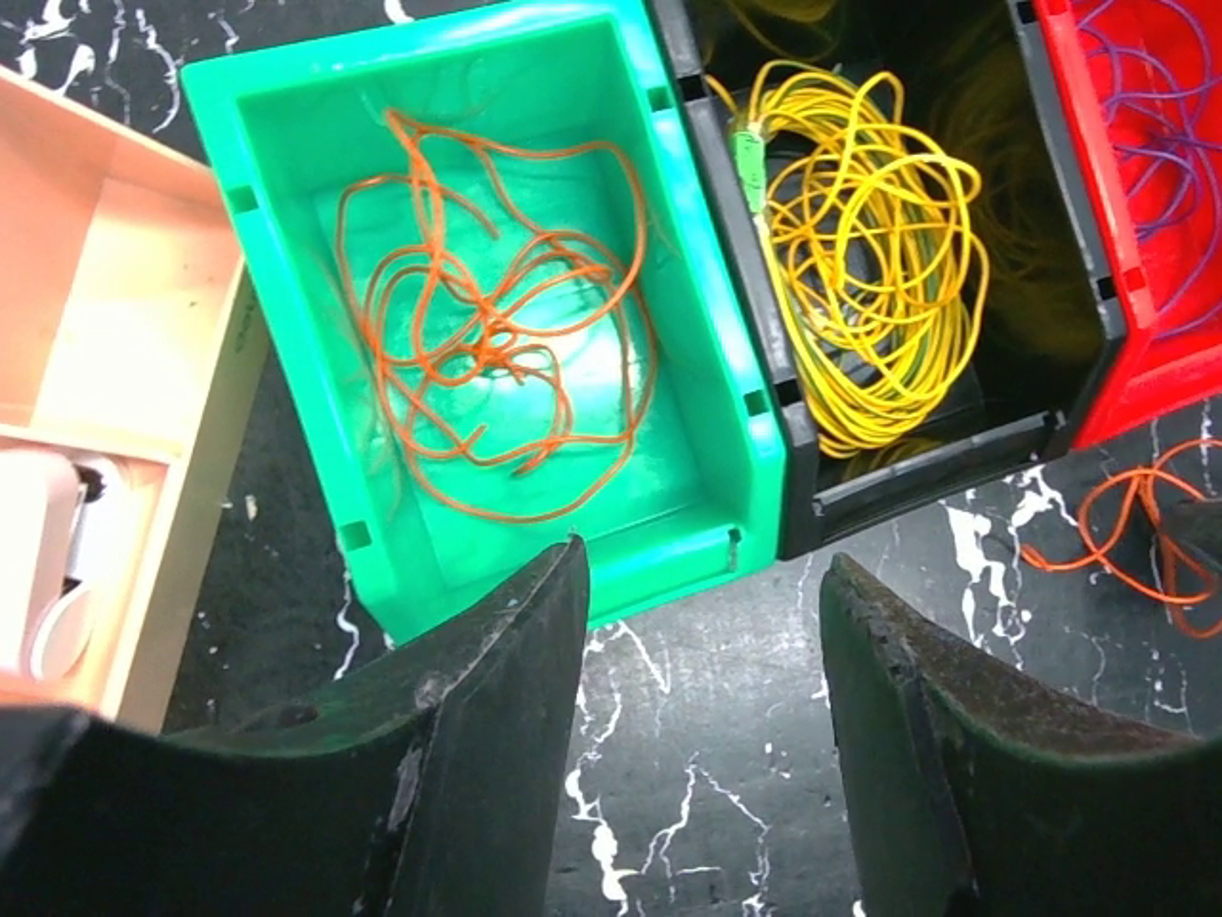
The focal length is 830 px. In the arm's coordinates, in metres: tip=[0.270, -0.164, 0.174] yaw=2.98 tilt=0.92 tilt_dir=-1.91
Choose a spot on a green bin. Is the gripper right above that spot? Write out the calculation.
Green bin: pixel (537, 75)
Going straight down, the gripper lands at: (603, 524)
Error right in the image ≈ -0.027 m
Error up in the image ≈ 0.134 m
Image right, in the arm's axes = (cos(yaw), sin(yaw)) = (cos(2.98), sin(2.98)) = (-0.987, 0.161)
Image up, in the arm's axes = (-sin(yaw), cos(yaw)) = (-0.161, -0.987)
Move = error right × image right + error up × image up = -0.027 × (-0.987, 0.161) + 0.134 × (-0.161, -0.987) = (0.005, -0.137) m
New position = tip + move = (0.270, -0.164) + (0.005, -0.137) = (0.275, -0.301) m
Length of the move = √(0.005² + (-0.137)²) = 0.137 m
Lined up (within 0.02 m)? 0.137 ≥ 0.02, so no
